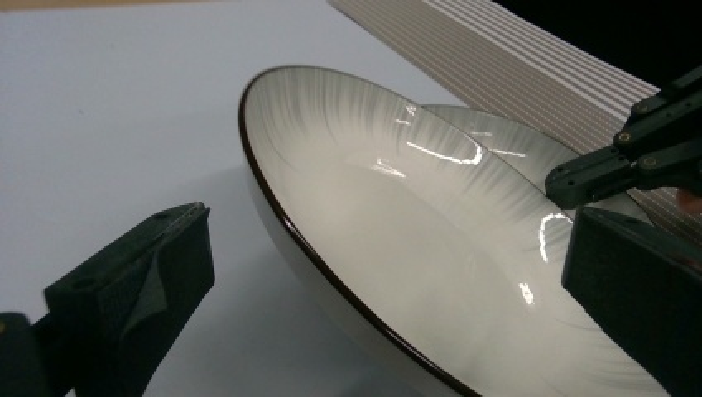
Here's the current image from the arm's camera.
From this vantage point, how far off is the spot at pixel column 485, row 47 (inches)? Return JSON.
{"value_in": 17.0}
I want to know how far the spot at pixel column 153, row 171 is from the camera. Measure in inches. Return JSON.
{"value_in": 8.2}
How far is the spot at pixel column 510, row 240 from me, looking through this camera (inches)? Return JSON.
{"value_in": 7.8}
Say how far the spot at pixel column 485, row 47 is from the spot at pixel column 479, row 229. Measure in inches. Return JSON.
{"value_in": 12.6}
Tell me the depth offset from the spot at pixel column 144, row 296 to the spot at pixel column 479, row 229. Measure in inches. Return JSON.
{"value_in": 5.4}
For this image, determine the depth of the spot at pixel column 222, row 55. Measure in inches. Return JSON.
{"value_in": 12.2}
